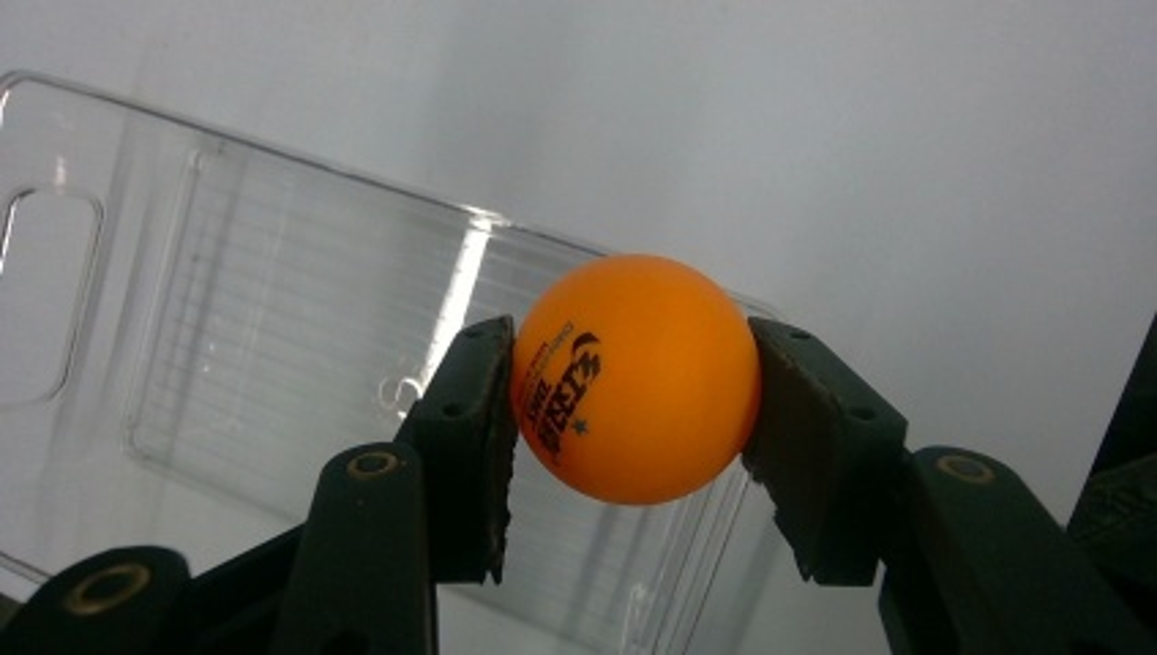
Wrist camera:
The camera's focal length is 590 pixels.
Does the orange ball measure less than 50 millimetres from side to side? Yes
